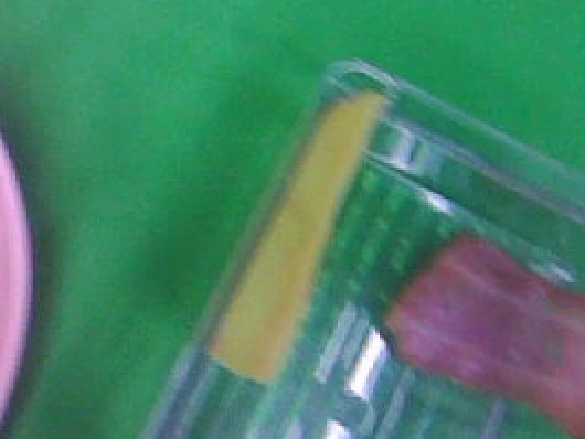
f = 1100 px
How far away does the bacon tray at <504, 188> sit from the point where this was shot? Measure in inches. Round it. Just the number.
14
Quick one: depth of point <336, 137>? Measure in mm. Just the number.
305
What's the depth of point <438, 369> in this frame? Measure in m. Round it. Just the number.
0.38
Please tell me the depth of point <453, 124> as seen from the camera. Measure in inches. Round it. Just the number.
14
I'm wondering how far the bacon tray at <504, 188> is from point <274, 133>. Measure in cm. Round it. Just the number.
8
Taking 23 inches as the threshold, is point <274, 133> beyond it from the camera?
No.
